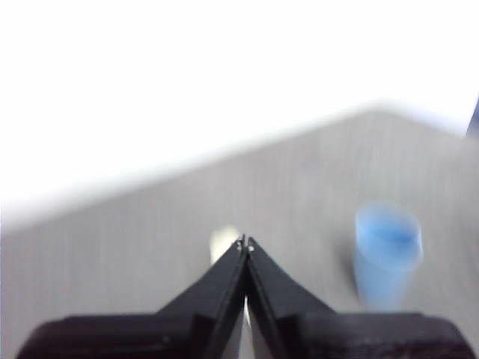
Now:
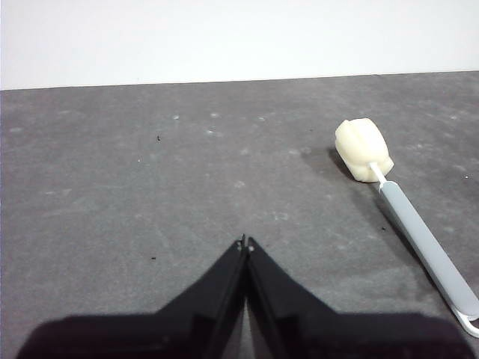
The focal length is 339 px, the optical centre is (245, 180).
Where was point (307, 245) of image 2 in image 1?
out of view
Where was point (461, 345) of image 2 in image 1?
on the gripper
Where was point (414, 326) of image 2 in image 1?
on the gripper
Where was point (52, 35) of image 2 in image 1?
out of view
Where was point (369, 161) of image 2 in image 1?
hidden
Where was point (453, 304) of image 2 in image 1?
out of view
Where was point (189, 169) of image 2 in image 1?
hidden
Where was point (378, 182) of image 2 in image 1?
hidden
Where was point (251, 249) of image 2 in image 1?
on the gripper
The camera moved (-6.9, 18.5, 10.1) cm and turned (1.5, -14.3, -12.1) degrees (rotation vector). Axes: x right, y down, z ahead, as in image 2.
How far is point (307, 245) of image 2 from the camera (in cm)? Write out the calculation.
In image 1: out of view, so can't triangulate
Estimated depth ≈ 31.0 cm
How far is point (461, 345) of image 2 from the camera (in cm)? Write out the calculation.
In image 1: it moves with the camera, so can't triangulate
Estimated depth ≈ 5.3 cm
